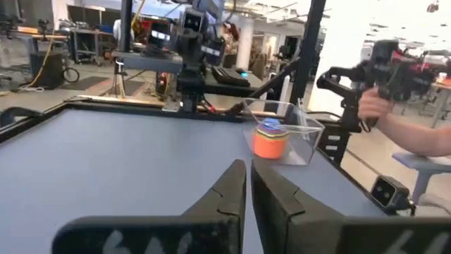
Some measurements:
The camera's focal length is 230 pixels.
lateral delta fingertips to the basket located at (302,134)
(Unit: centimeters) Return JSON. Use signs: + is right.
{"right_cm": 15.1}
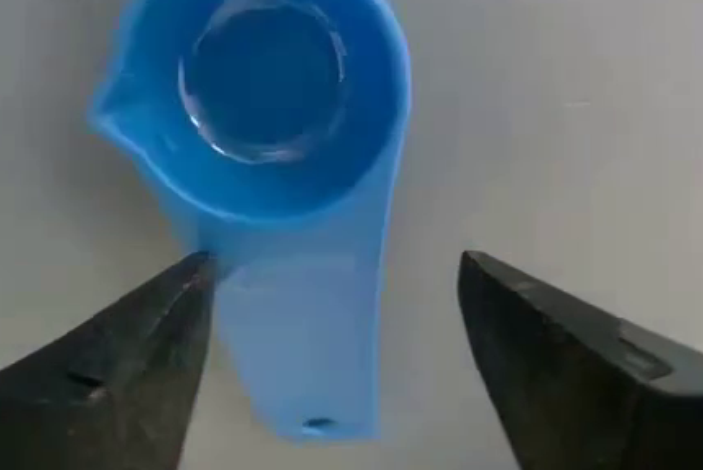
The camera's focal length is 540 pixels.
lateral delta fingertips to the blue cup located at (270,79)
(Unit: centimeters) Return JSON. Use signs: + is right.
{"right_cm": -1.7}
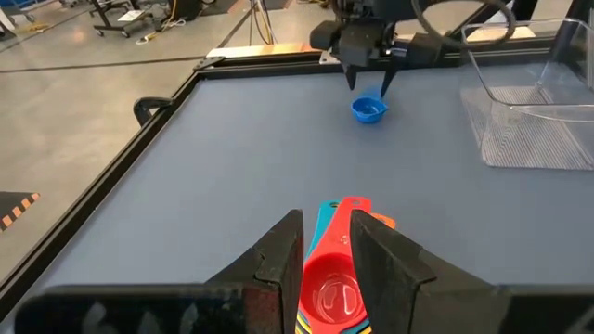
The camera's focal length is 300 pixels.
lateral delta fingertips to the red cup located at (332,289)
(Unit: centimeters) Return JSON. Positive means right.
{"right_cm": 1.5}
